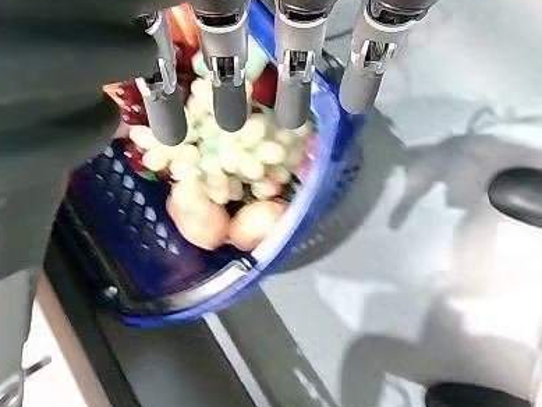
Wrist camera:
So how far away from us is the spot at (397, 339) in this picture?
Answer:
Approx. 68.7 centimetres.
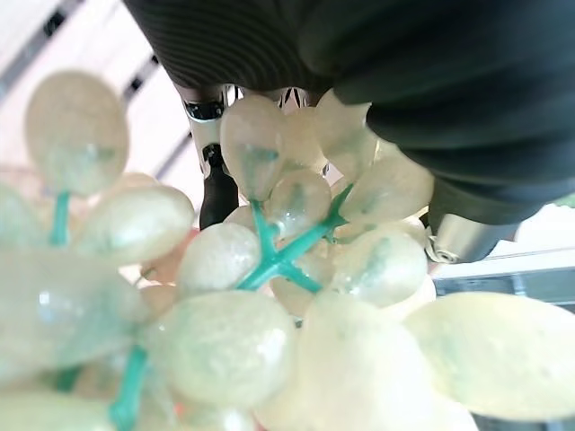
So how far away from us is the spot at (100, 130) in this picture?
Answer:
Approx. 8.1 centimetres.
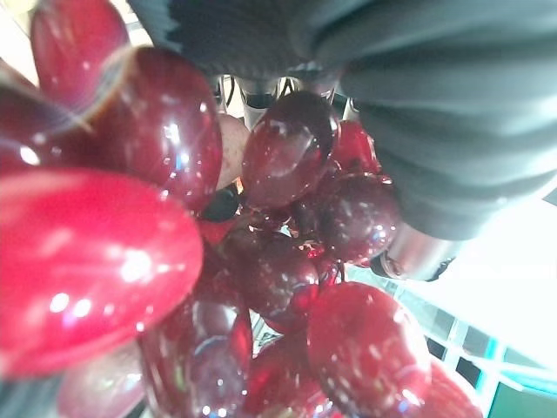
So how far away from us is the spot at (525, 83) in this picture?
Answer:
Approx. 3.9 centimetres.
